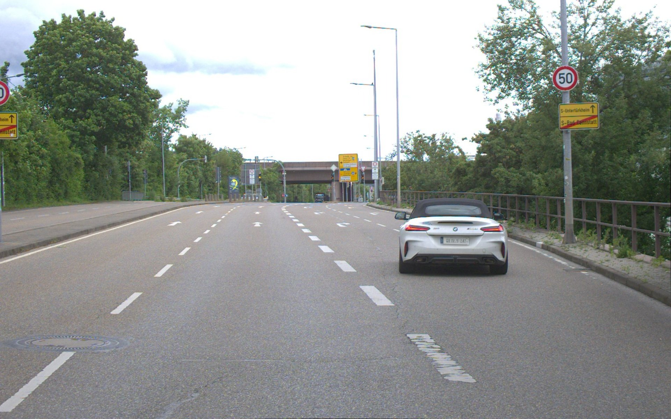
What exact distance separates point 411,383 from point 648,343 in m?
3.53

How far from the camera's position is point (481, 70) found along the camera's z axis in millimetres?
39940

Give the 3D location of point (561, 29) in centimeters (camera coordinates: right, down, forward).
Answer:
(737, -564, 3869)

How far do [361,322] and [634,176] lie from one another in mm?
22982

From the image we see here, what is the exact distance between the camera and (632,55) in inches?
1534

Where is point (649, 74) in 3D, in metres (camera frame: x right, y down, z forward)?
(10.10, -4.14, 38.22)

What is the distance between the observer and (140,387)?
352 inches

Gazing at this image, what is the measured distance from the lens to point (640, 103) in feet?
130

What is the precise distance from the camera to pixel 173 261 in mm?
23398

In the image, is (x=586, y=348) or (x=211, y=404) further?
(x=586, y=348)

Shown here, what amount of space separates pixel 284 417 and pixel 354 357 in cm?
277

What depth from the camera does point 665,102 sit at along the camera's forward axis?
38.4 m

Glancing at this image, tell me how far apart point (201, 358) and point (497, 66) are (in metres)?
30.8

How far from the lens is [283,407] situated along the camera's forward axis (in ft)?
27.0

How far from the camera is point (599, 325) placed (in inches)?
526

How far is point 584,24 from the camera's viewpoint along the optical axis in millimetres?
37993

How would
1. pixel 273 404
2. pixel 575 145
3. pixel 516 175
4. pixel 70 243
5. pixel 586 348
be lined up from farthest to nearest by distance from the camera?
pixel 516 175
pixel 575 145
pixel 70 243
pixel 586 348
pixel 273 404

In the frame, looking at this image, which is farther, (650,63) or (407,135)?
(407,135)

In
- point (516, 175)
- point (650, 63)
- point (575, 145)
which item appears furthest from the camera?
point (516, 175)

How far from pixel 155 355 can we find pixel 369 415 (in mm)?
3361

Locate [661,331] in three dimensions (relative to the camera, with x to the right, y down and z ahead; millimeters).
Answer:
(3529, 1344, 12861)

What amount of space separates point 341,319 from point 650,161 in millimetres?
22720

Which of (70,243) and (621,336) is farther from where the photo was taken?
(70,243)
